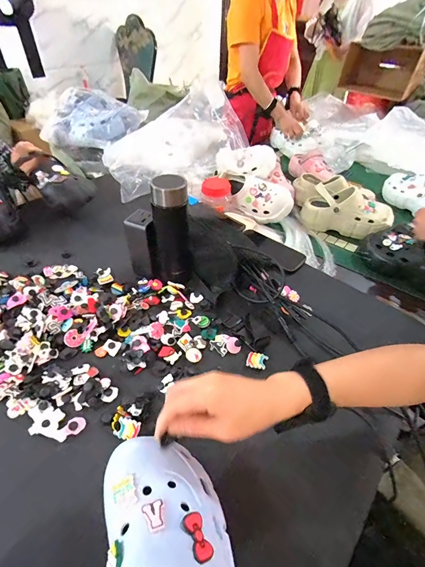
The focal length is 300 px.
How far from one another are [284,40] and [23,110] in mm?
1939

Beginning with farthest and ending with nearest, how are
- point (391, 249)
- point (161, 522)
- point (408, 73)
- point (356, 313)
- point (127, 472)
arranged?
point (408, 73) → point (391, 249) → point (356, 313) → point (127, 472) → point (161, 522)

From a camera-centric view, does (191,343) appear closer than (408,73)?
Yes

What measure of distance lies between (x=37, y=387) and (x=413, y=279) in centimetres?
82.5

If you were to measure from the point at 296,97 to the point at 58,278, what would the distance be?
1427mm

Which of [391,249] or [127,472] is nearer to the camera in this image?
[127,472]

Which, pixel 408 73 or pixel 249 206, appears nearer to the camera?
pixel 249 206

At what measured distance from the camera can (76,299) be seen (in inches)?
21.85

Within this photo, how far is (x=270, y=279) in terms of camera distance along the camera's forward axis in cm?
56.8

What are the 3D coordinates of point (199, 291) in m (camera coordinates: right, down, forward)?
(-0.025, 0.016, 0.578)

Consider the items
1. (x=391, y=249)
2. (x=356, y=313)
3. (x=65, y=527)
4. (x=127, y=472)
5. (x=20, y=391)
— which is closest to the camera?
(x=127, y=472)

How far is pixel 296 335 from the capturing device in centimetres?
51.3

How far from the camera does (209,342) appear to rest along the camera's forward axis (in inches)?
19.44

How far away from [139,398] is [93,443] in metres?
0.08

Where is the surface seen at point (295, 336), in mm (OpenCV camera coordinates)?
(144, 91, 512)

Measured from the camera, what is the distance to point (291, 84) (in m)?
1.52

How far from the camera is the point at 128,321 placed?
1.703 ft

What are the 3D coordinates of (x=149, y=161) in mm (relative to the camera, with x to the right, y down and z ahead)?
(-189, -369, 898)

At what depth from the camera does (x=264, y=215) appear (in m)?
0.93

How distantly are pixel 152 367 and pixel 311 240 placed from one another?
645mm

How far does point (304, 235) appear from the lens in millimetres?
919

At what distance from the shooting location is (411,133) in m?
1.23

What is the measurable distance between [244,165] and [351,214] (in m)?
0.37
